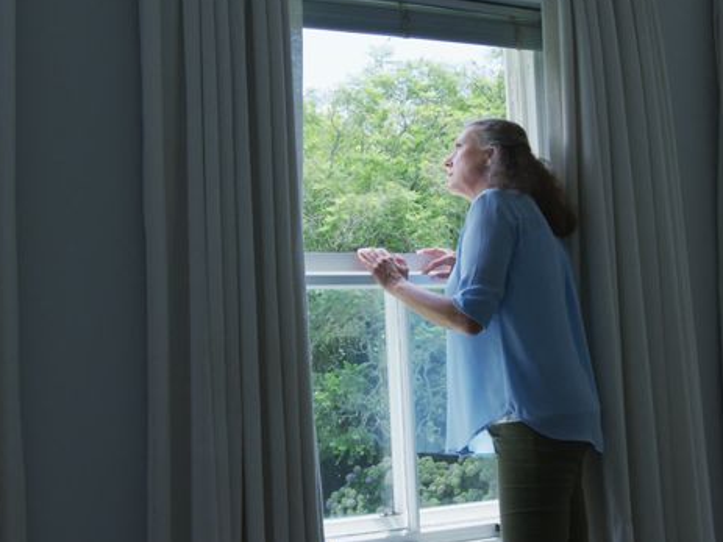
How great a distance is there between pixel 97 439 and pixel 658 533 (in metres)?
1.49

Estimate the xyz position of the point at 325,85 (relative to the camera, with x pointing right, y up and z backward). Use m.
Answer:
(-0.10, 0.51, -2.35)

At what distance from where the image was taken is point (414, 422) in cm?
238

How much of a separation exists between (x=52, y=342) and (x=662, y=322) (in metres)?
1.62

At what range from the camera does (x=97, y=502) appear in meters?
1.85

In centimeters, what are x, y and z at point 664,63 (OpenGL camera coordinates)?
(90, 62, -259)

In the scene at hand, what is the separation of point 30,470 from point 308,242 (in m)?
0.89

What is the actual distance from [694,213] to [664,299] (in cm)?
43

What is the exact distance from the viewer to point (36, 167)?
1844mm

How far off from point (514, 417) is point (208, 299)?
800 millimetres

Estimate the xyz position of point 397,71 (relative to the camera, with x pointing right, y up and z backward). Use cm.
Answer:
(10, 57, -245)

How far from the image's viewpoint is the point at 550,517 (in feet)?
6.70

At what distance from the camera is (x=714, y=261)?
2.74m

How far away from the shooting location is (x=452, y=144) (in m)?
2.50

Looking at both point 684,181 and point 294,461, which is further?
point 684,181

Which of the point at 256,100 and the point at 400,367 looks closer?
the point at 256,100

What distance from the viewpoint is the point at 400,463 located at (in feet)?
7.77

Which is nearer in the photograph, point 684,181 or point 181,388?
point 181,388

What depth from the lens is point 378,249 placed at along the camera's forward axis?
2.34m

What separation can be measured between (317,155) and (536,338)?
0.75 m

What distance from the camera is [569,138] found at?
2.42 meters
